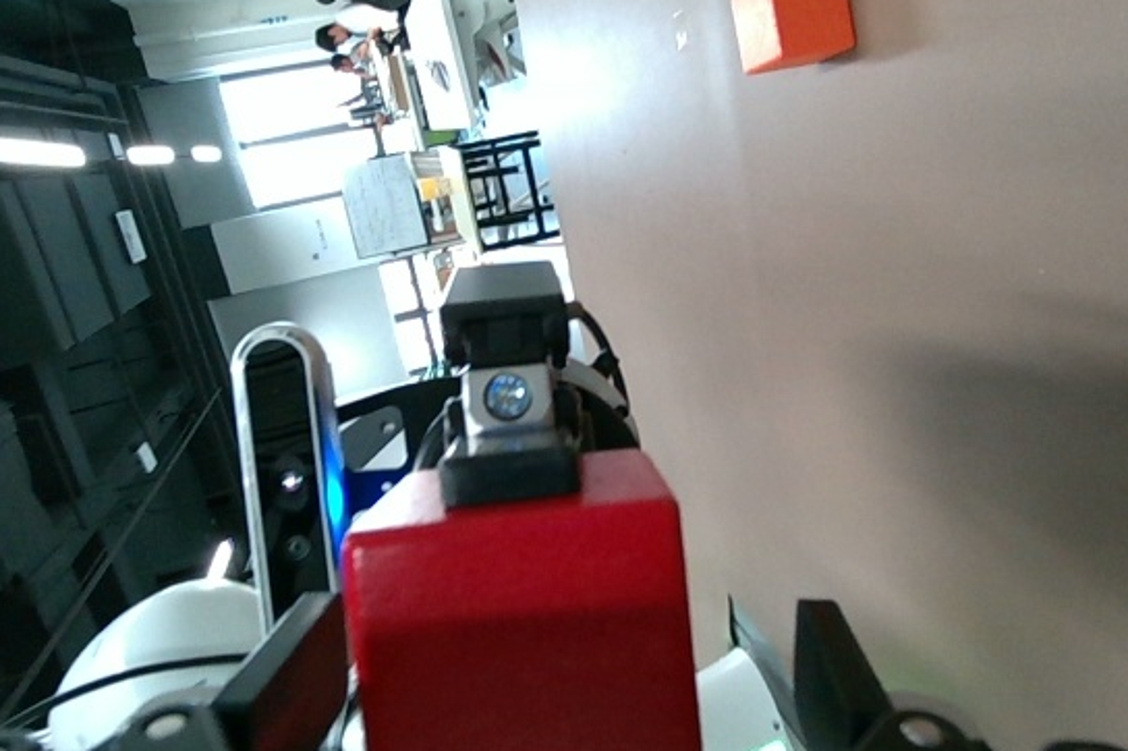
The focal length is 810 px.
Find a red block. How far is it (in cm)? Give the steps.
Location: (523, 631)
Edge pixels: (357, 662), (690, 630)
Span in the image = sqrt((690 - 357)^2 + (662 - 630)^2) = 335 px
Physical span ≈ 6.5 cm
Distance from the camera = focal length * physical span / span in the image = 810 * 6.5 / 335 = 15.7 cm
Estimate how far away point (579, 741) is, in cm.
15.8
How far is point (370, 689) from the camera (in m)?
0.153
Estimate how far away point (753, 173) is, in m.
0.623
